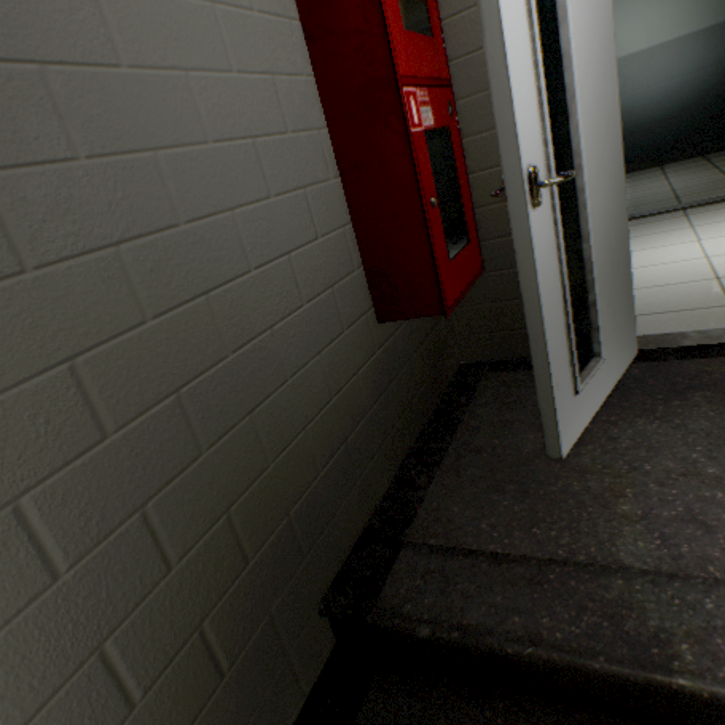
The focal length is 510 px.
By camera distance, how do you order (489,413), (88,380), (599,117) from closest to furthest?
(88,380), (599,117), (489,413)

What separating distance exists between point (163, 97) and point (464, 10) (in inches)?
69.3

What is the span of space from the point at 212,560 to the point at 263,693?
429mm

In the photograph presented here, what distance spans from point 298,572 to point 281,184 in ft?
3.82

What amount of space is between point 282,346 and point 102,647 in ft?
2.85

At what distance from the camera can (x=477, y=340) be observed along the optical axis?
295 cm

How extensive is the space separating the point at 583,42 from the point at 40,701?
2.43m

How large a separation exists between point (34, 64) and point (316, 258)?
0.94m

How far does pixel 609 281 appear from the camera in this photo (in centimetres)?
225

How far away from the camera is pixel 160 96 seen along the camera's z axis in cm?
115

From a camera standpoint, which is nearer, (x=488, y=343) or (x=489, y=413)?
(x=489, y=413)

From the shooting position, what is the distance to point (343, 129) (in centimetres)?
182

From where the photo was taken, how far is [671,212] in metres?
5.20

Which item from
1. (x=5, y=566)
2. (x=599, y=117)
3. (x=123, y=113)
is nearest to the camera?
(x=5, y=566)

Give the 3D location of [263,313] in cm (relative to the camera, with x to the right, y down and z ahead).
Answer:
(-28, -14, 142)

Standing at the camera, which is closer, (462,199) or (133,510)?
(133,510)

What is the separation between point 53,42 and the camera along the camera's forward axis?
0.92 metres

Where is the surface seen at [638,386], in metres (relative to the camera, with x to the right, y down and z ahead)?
(1.17, 0.11, 2.33)

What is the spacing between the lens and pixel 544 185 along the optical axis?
1.62 metres

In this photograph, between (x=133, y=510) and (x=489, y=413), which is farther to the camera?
(x=489, y=413)

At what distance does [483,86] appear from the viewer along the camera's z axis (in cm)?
244

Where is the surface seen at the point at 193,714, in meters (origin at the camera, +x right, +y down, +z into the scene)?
(-0.38, 0.79, 1.07)

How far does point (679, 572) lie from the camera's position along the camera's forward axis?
1.39 m
